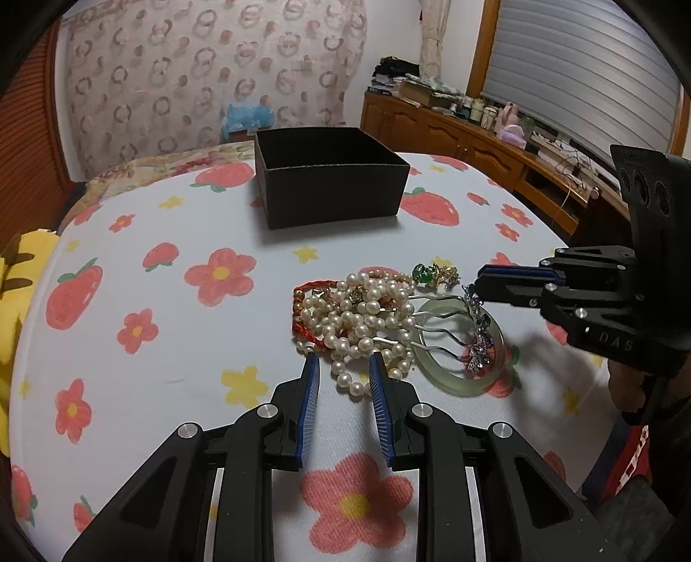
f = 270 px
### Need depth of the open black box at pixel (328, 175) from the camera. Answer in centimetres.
19.5

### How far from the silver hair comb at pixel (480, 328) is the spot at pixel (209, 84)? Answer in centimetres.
212.6

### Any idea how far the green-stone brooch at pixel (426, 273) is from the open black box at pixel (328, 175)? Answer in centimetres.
10.7

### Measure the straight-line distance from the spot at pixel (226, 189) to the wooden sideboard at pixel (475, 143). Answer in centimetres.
142.3

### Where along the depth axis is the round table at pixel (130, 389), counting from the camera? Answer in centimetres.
11.2

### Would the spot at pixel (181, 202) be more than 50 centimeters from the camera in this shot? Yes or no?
no

